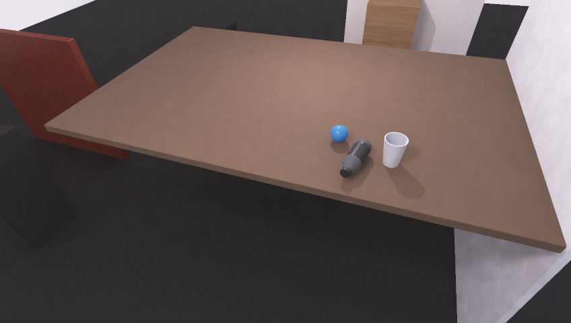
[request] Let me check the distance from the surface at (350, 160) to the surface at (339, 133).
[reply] 0.133 meters
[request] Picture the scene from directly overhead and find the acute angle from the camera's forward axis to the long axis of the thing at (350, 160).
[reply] 33 deg
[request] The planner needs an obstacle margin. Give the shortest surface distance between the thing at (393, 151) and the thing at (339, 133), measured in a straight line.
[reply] 0.126 meters
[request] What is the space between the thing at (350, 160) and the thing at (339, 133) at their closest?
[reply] 0.037 meters
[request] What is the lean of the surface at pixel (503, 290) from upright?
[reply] 0 deg
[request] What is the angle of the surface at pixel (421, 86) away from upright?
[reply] 90 deg
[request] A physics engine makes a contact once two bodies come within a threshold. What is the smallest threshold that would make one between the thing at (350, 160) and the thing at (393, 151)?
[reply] 0.037 meters
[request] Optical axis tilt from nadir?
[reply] 48 deg
